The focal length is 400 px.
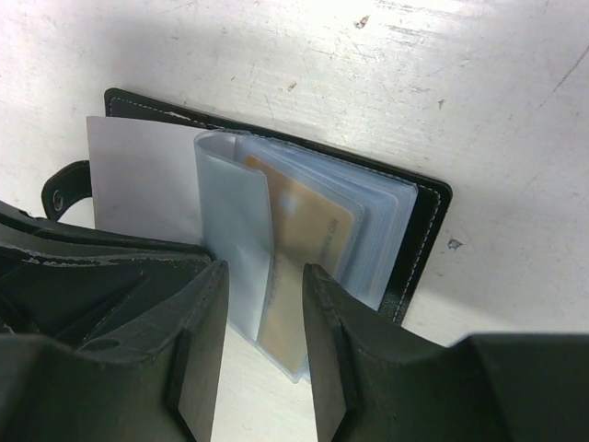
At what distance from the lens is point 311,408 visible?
0.216 meters

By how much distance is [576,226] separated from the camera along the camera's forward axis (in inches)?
5.35

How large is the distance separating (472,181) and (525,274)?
3.9cm

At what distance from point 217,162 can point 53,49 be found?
0.113 m

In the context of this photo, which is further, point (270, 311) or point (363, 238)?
point (270, 311)

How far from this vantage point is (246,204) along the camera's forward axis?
0.542ft

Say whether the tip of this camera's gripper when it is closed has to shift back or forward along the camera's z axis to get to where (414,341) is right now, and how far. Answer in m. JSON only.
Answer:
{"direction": "back", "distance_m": 0.072}

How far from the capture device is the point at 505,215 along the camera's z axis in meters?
0.143

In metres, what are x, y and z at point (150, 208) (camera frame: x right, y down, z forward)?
(-0.069, -0.006, 0.189)

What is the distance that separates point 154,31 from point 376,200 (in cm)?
11.9

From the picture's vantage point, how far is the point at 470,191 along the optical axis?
0.473 ft

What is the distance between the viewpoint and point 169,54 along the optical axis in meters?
0.170

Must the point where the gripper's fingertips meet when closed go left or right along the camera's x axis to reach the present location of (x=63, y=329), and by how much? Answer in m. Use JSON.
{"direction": "left", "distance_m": 0.076}

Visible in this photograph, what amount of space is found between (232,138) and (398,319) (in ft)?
0.342

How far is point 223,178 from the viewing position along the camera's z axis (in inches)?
6.57

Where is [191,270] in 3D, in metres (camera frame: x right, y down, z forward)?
(-0.047, 0.023, 0.182)

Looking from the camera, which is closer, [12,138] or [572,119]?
[572,119]

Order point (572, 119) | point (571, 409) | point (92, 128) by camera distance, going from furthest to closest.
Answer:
1. point (92, 128)
2. point (572, 119)
3. point (571, 409)

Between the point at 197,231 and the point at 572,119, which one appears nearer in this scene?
the point at 572,119

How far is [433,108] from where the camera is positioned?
0.455 feet

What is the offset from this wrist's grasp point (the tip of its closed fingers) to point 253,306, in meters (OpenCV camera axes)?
(-0.008, 0.022, 0.036)

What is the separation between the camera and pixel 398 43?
0.135 metres

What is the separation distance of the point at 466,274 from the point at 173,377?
0.124 meters

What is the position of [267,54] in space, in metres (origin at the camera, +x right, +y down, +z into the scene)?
(-0.011, -0.064, 0.154)

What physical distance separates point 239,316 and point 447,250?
0.100 metres

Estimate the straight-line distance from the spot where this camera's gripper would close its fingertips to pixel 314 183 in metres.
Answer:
0.037

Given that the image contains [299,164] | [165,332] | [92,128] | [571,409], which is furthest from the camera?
[92,128]
